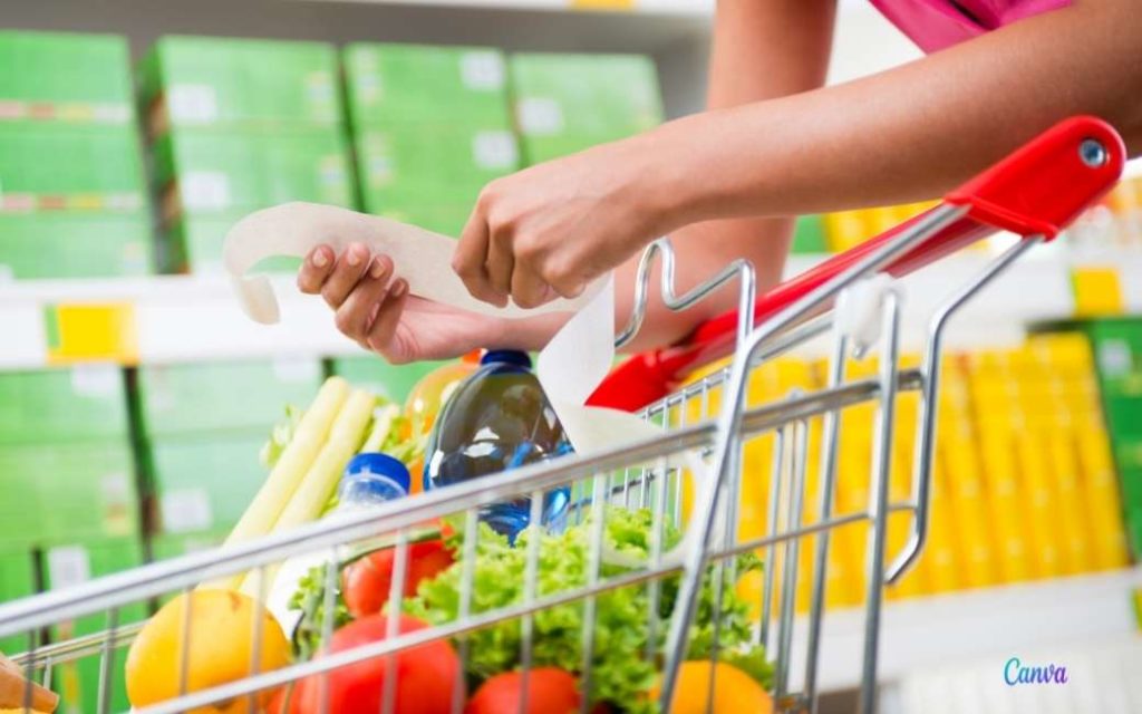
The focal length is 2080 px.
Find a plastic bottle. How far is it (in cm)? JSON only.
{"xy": [500, 436], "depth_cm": 155.2}
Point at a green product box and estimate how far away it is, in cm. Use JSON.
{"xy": [240, 83], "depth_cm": 240.3}
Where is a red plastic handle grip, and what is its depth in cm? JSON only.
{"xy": [990, 208], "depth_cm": 124.1}
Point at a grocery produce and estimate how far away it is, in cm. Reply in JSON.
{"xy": [289, 469], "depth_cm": 163.5}
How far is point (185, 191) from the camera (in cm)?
235.9
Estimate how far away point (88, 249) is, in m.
2.32
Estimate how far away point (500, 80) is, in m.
2.55
